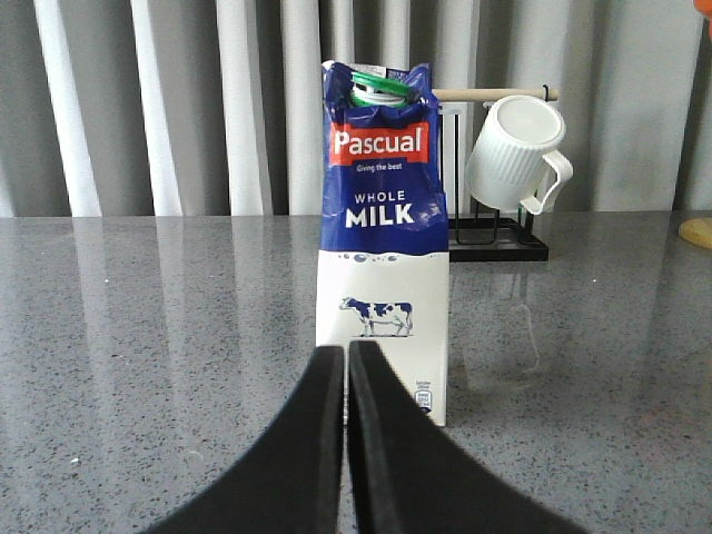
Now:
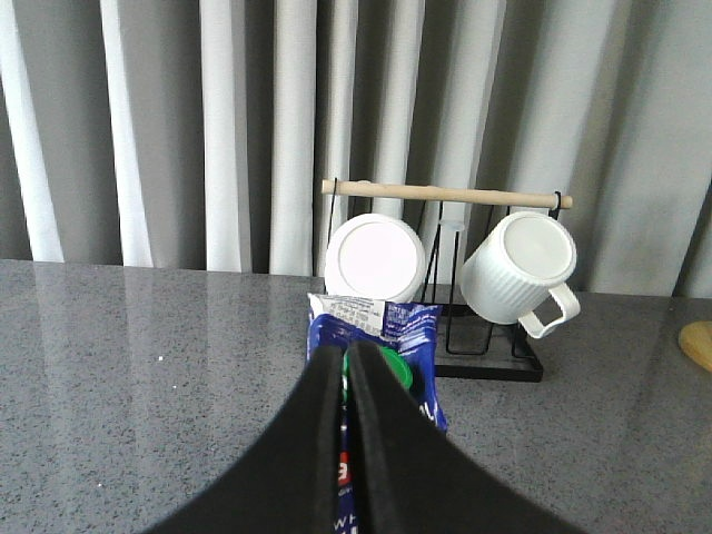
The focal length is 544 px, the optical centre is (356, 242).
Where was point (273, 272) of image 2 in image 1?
[292, 213]
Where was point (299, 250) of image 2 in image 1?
[315, 189]
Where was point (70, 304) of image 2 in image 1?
[111, 237]
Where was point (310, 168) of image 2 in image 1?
[320, 104]
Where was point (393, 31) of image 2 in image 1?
out of view
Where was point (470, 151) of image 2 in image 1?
[464, 77]
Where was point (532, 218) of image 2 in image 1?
[522, 100]
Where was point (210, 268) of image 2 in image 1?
[235, 213]
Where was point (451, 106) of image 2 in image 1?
[443, 37]
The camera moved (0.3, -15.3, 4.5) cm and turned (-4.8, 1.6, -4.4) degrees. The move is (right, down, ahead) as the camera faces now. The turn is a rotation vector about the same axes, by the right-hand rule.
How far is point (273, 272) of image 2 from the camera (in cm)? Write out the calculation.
Same point in image 1: (292, 213)
Lens distortion: small
With the camera's turn undone = (292, 213) rotated by (4.8, -1.6, 4.4) degrees = (280, 161)
Parallax in y = 161 - 272 = -111 px
Pixels from centre = 161 - 242 = -81 px
Depth = (focal length × move down - pixels from centre × move ahead) / parallax = (544 × (-15.3) - (-81) × 4.5) / (-111) = (-8323.2 - (-364.5)) / (-111) = -7958.7 / (-111) = 71.7 cm
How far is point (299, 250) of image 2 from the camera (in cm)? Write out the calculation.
Same point in image 1: (315, 189)
Lens distortion: small
With the camera's turn undone = (315, 189) rotated by (4.8, -1.6, 4.4) degrees = (305, 139)
Parallax in y = 139 - 250 = -111 px
Pixels from centre = 139 - 242 = -103 px
Depth = (focal length × move down - pixels from centre × move ahead) / parallax = (544 × (-15.3) - (-103) × 4.5) / (-111) = (-8323.2 - (-463.5)) / (-111) = -7859.7 / (-111) = 70.8 cm
